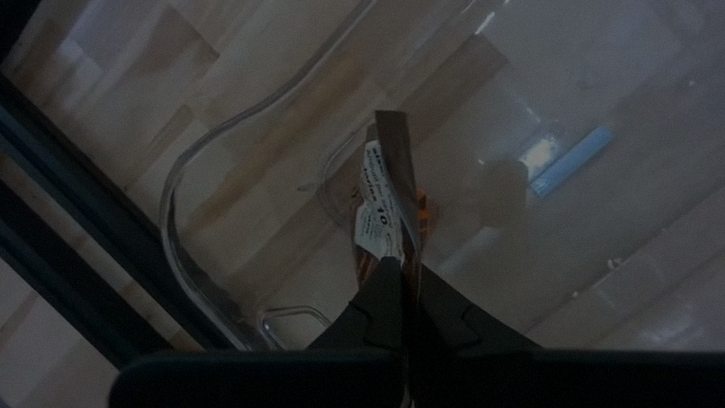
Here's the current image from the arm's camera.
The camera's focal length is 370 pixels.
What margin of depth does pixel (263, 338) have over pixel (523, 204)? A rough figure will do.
The gap is 4 cm.
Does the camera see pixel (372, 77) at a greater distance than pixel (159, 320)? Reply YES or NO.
NO
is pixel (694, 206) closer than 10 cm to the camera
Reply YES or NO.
NO
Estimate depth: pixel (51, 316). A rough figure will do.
Maybe 24 cm.
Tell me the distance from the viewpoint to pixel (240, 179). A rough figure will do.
About 21 cm.
